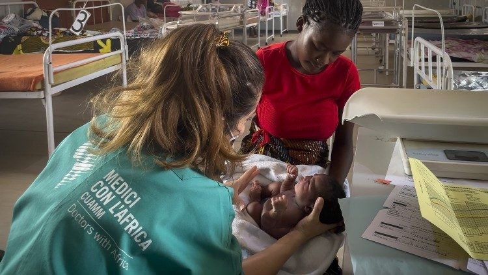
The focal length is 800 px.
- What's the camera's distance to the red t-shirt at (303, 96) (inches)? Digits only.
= 119
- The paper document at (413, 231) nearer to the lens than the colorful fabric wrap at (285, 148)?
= Yes.
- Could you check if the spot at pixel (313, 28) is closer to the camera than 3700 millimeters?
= Yes.
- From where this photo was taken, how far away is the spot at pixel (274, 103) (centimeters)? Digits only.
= 306
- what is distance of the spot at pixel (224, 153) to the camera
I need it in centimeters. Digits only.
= 223
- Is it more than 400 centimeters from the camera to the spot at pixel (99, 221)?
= No.
